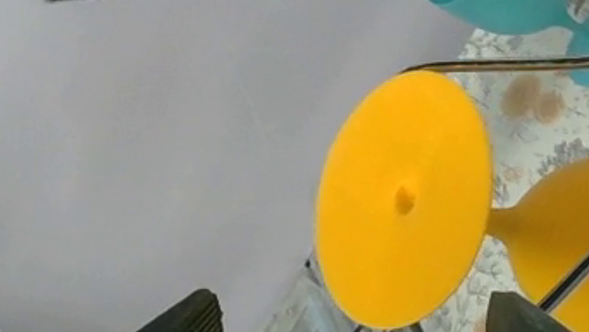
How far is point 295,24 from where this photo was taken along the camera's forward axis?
76.6 cm

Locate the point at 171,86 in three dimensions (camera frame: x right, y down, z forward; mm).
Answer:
(-121, -78, 763)

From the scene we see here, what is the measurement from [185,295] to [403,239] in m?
0.711

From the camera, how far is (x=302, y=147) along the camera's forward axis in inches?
32.98

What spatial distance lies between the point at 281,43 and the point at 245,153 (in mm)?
128

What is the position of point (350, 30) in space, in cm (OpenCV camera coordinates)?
(6.0, -14.1, 78.3)

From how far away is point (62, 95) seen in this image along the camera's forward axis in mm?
738

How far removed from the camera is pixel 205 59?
2.487 feet

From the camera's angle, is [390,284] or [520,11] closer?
[390,284]

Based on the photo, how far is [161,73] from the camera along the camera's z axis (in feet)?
2.472

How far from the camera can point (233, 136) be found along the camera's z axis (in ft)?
2.655

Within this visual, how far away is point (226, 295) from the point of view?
35.74 inches

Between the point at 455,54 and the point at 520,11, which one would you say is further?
the point at 455,54

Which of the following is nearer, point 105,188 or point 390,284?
point 390,284

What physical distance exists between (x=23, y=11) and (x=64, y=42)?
4.3cm

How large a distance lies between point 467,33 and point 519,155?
0.649 feet

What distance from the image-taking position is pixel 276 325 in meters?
0.922

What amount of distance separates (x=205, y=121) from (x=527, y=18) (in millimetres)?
366

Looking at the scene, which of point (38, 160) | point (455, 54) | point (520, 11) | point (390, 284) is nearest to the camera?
point (390, 284)

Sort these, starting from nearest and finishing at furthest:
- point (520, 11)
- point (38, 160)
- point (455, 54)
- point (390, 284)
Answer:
point (390, 284)
point (520, 11)
point (38, 160)
point (455, 54)

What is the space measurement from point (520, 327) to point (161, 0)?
0.651 meters

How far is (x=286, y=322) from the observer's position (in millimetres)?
904

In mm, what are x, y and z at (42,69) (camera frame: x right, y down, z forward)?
(-233, -89, 721)
